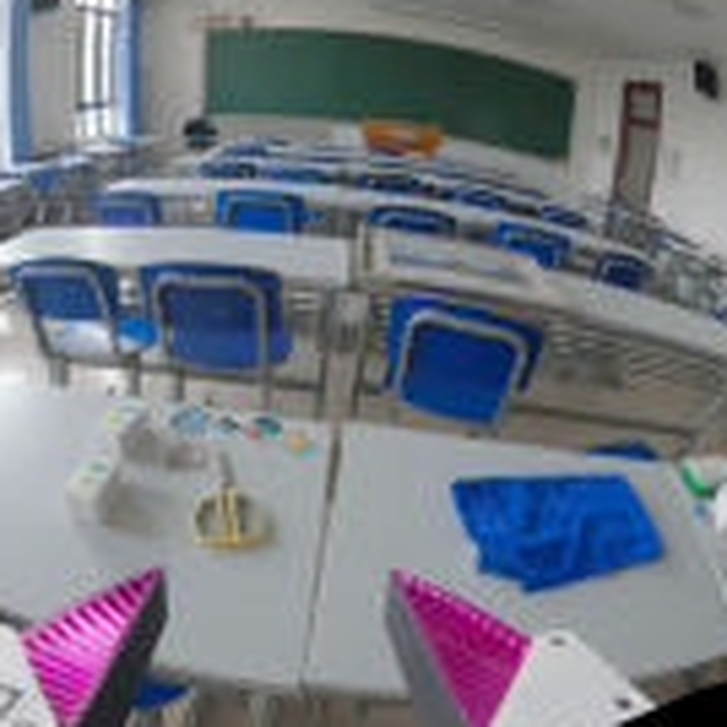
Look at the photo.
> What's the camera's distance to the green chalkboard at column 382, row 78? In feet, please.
19.0 feet.
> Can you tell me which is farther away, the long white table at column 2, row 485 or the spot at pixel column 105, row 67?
The spot at pixel column 105, row 67.
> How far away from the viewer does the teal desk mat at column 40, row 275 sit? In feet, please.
Teal desk mat not visible.
